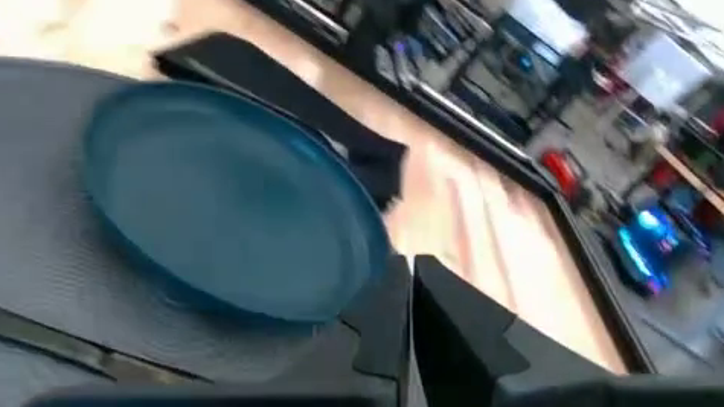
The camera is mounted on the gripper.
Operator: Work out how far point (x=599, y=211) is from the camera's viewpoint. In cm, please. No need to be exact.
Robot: About 344 centimetres from the camera.
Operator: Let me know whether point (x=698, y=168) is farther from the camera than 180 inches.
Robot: No
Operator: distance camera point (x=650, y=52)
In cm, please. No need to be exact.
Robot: Roughly 349 centimetres.
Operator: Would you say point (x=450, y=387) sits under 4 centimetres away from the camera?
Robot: No
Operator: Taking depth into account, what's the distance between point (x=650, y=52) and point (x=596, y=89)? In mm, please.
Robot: About 456 millimetres apart.
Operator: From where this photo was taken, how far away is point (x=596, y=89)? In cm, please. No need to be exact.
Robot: Roughly 351 centimetres.
